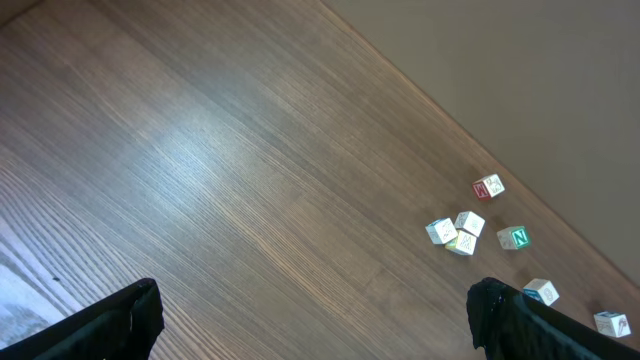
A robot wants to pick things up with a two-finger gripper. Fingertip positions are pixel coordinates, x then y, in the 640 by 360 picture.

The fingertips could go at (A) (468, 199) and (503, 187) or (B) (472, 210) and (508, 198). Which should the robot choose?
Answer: A

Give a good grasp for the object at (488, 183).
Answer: [[474, 167], [498, 205]]

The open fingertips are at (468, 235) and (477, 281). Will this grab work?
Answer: No

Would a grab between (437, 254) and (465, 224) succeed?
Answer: No

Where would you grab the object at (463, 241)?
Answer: [[447, 216], [456, 262]]

